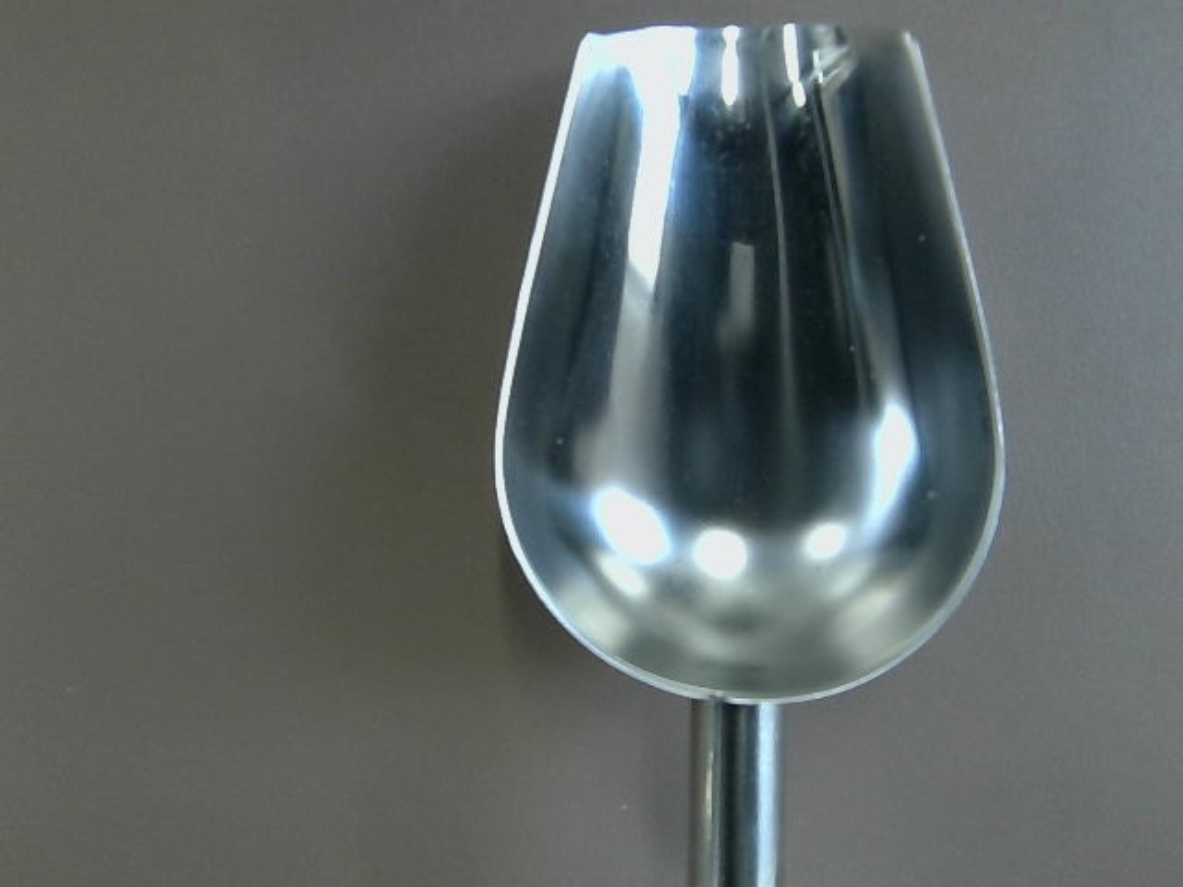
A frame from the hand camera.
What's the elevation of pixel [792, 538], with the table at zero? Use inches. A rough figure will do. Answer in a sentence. Pixel [792, 538] is 1 inch above the table.
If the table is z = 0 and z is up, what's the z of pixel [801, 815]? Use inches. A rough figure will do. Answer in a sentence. Pixel [801, 815] is 0 inches above the table.
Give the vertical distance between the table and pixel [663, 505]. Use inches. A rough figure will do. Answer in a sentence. Measured up from the table, pixel [663, 505] is at 1 inch.
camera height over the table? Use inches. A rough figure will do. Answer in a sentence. The lens's height over the table is 8 inches.
